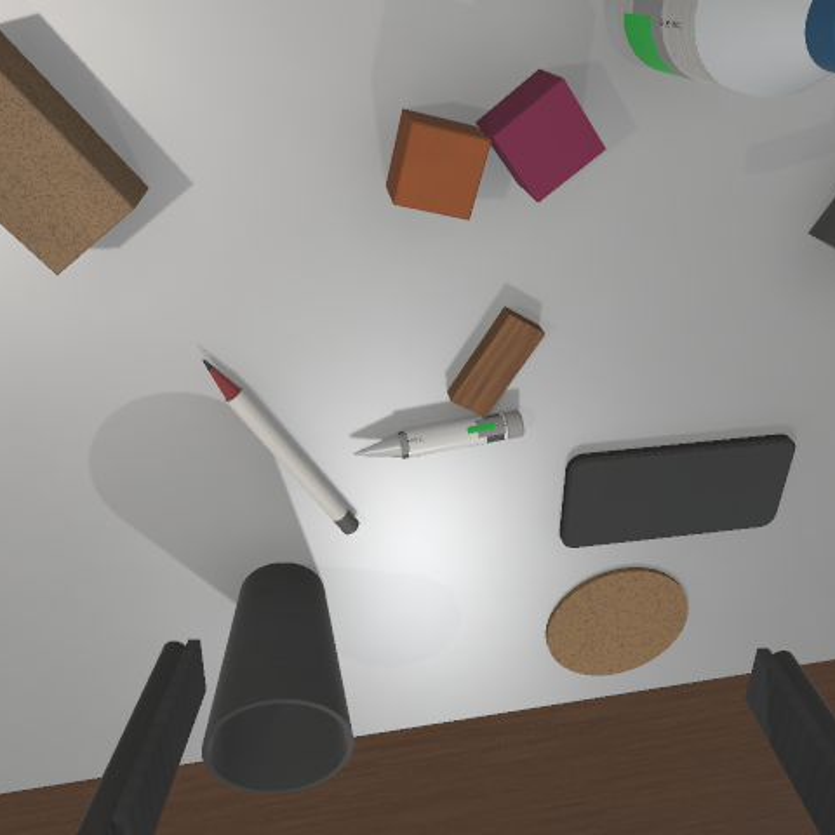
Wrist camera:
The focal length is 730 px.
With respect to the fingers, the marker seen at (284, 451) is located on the left.
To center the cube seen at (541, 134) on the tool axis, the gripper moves 43 millimetres to the right and 65 millimetres up.
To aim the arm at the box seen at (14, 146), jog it 164 millimetres to the left and 62 millimetres up.
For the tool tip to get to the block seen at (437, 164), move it 0 millimetres to the left, 54 millimetres up and 241 millimetres forward.
